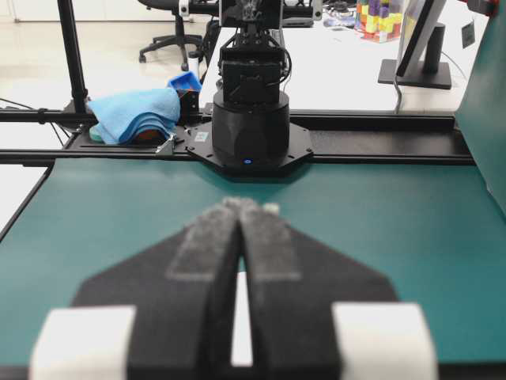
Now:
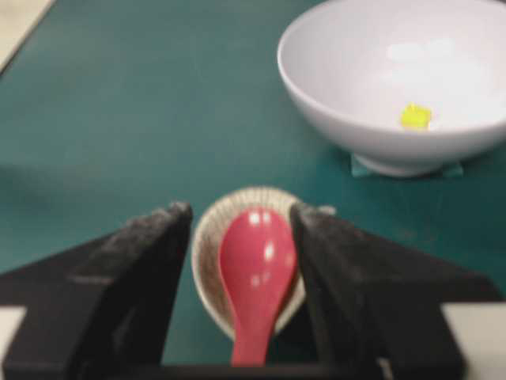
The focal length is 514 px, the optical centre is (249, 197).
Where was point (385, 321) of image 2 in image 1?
on the gripper
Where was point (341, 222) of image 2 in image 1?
on the gripper
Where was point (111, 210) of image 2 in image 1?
out of view
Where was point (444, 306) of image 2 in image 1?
on the gripper
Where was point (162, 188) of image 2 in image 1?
out of view
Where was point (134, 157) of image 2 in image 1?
out of view
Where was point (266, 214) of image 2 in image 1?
out of view
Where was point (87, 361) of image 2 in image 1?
on the gripper
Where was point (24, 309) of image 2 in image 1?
on the gripper
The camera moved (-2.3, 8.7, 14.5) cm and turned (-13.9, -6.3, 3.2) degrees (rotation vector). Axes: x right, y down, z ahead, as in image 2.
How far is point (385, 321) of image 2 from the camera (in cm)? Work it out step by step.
In image 1: it moves with the camera, so can't triangulate
Estimated depth: about 7.7 cm
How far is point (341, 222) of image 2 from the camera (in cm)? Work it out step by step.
In image 1: it moves with the camera, so can't triangulate
Estimated depth: about 12.8 cm
